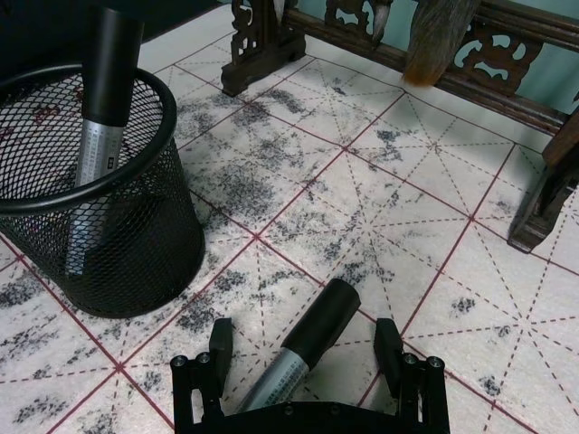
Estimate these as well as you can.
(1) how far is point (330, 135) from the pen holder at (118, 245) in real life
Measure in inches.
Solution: 7.4
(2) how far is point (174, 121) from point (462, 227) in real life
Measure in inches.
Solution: 7.4
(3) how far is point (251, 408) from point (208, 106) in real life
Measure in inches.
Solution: 9.5
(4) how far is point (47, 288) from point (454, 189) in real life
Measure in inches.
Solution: 10.5
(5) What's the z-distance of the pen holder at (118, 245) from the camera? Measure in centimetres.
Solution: 15.0
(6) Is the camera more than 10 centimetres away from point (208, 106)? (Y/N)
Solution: Y
